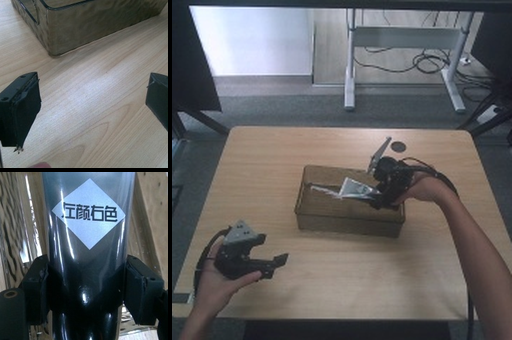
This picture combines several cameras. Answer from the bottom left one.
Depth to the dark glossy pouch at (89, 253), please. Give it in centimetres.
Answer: 7.4 cm
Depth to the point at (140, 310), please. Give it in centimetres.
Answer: 7.5 cm
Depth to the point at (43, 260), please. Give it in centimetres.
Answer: 9.1 cm
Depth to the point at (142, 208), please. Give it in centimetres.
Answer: 19.9 cm
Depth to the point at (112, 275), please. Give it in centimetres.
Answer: 8.0 cm
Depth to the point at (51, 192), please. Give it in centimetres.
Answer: 7.4 cm
